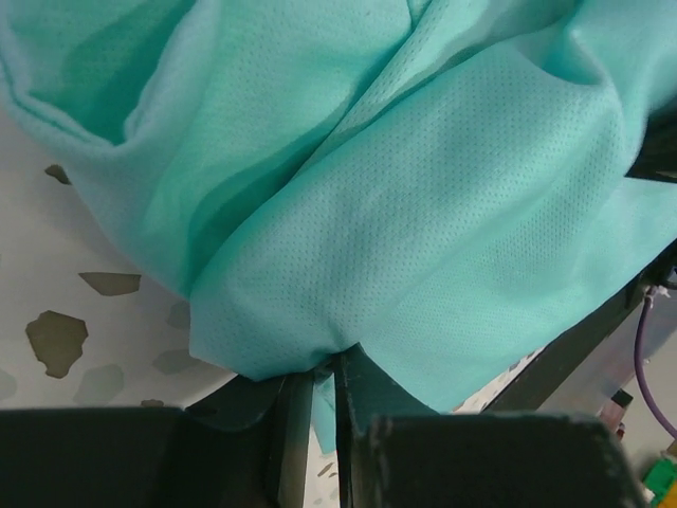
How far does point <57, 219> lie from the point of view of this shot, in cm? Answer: Roughly 8.6cm.
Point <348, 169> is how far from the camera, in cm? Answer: 9.7cm or so.
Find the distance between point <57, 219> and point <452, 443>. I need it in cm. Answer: That's roughly 9.1cm.
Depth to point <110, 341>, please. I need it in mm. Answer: 108mm or so.
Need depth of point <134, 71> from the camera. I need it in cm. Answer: 7.8cm.
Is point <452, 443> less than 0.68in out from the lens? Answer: No
